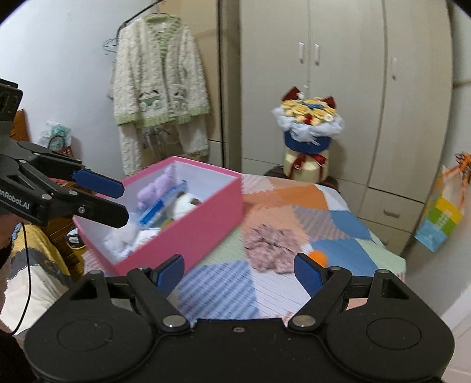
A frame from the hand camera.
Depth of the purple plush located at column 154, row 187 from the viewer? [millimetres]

Around 452 millimetres.

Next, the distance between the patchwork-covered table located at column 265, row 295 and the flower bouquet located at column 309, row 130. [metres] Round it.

About 0.60 metres, straight-line.

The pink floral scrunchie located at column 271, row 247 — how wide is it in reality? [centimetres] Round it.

Roughly 10 centimetres.

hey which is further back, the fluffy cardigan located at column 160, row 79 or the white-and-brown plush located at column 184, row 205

The fluffy cardigan, by depth.

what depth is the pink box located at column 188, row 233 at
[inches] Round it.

About 13 inches from the camera.

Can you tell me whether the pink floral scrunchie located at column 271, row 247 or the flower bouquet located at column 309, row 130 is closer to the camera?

the pink floral scrunchie

